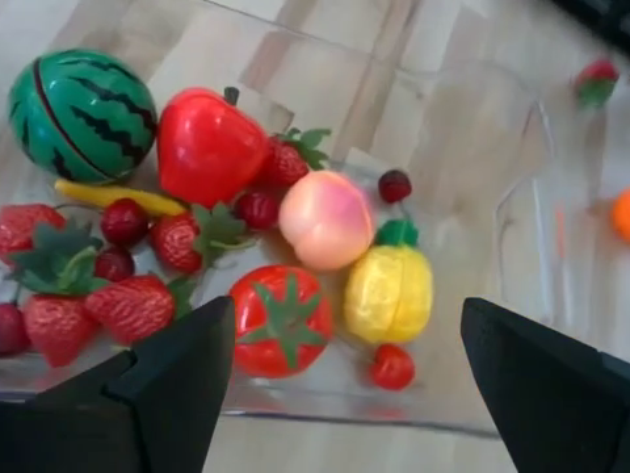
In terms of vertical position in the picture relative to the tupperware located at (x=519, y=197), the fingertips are further down.
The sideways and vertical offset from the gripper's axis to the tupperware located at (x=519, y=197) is 153 mm to the right and 27 mm down.
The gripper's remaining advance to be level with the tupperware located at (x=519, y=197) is 231 mm.
